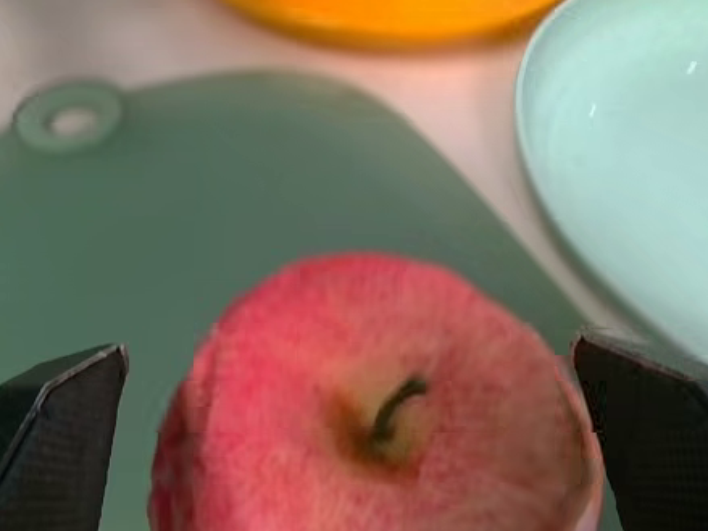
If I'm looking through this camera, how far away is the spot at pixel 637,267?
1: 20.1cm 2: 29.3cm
1
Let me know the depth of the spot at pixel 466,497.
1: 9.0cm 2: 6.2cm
1
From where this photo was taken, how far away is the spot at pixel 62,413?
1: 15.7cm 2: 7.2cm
2
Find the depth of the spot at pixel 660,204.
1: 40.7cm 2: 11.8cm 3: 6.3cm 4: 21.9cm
4
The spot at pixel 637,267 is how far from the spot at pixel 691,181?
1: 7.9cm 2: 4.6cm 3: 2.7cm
2
